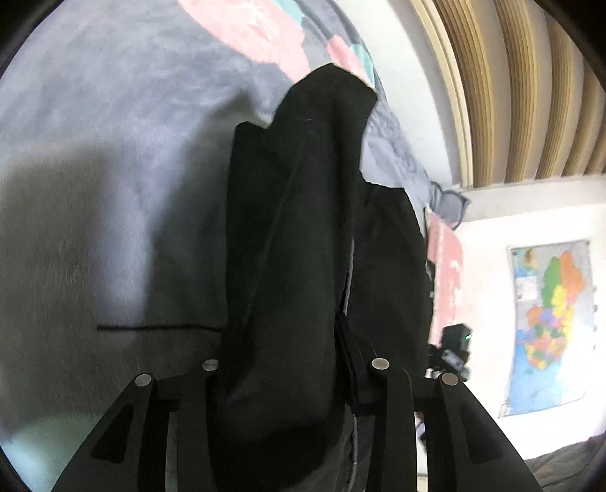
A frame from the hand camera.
In camera coordinates, the black garment @ (295, 234) has a depth of 0.093 m.
Seen from the camera, the grey blanket @ (114, 151) lies at a depth of 0.079 m.
The distance separating the spot at (223, 361) and the black garment @ (295, 234) is roughly 0.057 m.
The depth of the spot at (147, 328) is 0.094 m.
Going straight from the spot at (202, 176) to the grey blanket @ (114, 151) covers 0.057 m.
A string stretched from the spot at (148, 82) to the spot at (267, 113) would measure 0.112 m.
The estimated depth of the spot at (267, 113) from the camera is 0.177 m.
The distance from the spot at (292, 316) to the spot at (258, 396) is 0.031 m.
